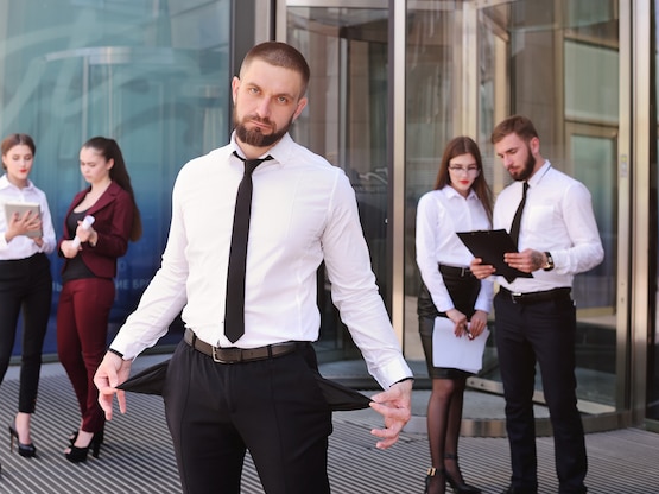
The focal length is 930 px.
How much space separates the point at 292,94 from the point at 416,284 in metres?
4.15

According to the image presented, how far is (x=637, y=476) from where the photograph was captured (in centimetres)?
450

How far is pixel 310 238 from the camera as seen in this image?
2193mm

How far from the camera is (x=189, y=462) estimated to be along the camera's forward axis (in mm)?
2147

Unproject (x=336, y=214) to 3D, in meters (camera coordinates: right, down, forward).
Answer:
(0.02, -0.08, 2.22)

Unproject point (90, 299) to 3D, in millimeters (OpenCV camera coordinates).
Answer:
(-1178, 261, 4595)

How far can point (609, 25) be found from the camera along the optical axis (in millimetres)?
5751

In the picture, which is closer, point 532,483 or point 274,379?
point 274,379

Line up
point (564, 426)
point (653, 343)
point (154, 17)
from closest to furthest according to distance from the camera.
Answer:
point (564, 426) → point (653, 343) → point (154, 17)

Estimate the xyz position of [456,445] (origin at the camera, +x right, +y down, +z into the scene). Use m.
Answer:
(0.57, 0.90, 4.22)

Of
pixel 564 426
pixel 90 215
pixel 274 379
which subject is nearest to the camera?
pixel 274 379

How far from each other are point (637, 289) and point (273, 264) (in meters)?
3.97

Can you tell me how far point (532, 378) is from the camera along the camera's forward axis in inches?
161

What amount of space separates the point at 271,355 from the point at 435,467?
214 cm

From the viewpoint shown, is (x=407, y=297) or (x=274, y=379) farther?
(x=407, y=297)

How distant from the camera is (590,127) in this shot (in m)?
5.95

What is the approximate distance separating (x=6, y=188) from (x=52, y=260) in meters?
3.17

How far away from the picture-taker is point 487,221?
432 cm

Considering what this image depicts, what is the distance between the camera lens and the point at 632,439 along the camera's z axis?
5305 mm

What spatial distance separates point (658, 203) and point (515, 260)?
2166mm

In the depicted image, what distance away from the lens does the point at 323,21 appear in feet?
22.0

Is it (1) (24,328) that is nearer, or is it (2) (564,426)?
(2) (564,426)

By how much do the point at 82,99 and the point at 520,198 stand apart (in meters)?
4.85
